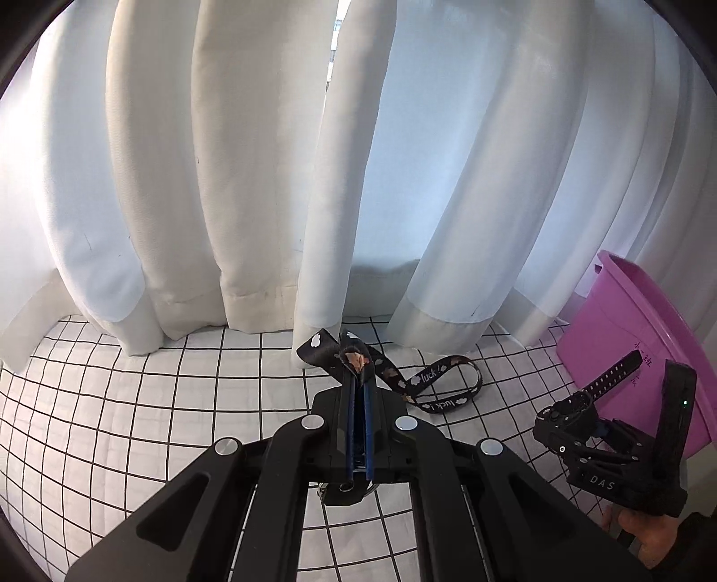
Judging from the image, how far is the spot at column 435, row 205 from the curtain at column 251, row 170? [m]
0.171 m.

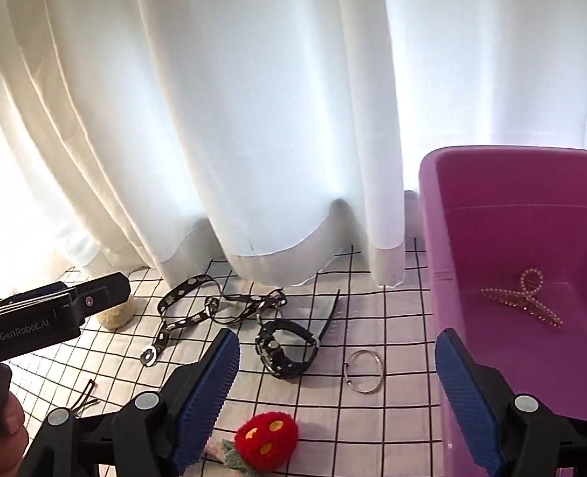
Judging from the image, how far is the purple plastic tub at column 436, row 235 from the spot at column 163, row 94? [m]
0.287 m.

